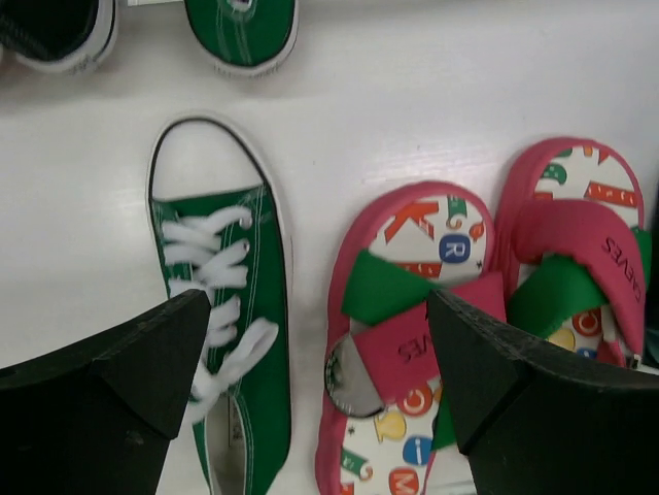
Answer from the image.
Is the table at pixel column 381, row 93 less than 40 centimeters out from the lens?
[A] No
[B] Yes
B
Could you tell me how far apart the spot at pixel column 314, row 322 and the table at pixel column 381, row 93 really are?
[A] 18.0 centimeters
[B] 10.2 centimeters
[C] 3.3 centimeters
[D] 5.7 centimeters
A
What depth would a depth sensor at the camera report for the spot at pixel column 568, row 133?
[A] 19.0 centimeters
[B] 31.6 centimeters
B
